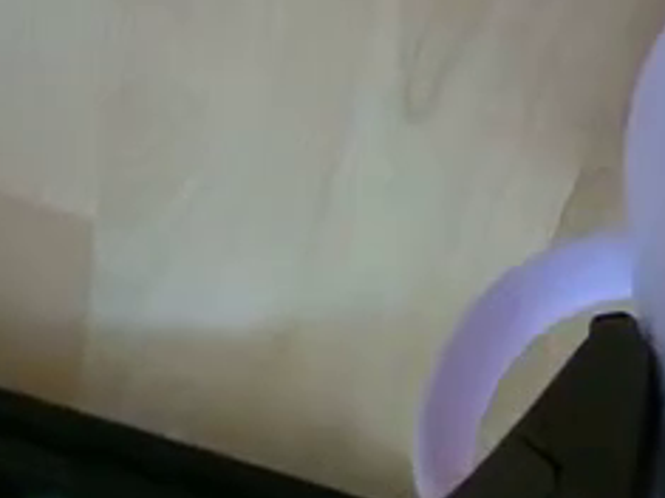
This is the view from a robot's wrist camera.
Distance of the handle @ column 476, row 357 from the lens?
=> 13.9 cm.
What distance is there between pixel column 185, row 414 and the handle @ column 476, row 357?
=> 11.8 cm.
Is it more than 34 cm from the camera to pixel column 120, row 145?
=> No.
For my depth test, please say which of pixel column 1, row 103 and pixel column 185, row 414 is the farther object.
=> Pixel column 185, row 414.
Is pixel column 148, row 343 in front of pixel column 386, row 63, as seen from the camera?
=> No.
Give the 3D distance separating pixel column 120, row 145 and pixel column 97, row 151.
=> 0.6 cm.
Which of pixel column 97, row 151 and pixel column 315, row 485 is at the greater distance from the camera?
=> Pixel column 315, row 485.
